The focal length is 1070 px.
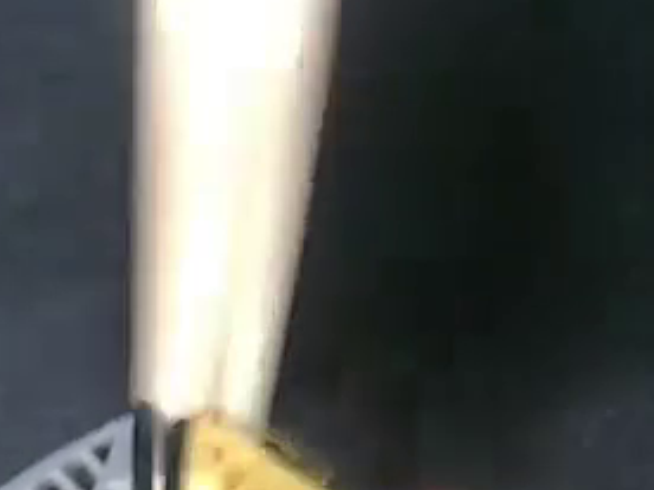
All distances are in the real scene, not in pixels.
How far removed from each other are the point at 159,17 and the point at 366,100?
21mm

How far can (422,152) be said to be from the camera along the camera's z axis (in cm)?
10.9

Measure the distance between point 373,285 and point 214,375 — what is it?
0.066 ft

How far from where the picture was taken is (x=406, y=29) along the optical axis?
0.332 feet

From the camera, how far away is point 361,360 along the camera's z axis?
12.3 cm

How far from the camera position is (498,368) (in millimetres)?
126

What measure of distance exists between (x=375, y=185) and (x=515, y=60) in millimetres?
18

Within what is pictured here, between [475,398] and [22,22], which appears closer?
[22,22]

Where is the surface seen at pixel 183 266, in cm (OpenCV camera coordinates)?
(-1.5, 0.2, 11.0)

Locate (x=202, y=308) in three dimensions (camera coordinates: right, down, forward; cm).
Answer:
(-1.3, 0.7, 11.3)

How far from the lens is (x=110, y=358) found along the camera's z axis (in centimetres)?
11.6

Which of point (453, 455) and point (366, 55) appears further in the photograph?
point (453, 455)

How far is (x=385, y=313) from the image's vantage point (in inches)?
4.70

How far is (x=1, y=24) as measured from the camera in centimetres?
9.5

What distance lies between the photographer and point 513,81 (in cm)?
10.6

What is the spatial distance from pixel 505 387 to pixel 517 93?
38 mm

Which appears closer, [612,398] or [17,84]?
[17,84]

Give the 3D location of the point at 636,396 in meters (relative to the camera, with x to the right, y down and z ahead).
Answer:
(0.036, 0.018, 0.131)

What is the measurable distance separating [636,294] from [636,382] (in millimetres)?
13

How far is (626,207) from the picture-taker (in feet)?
0.380
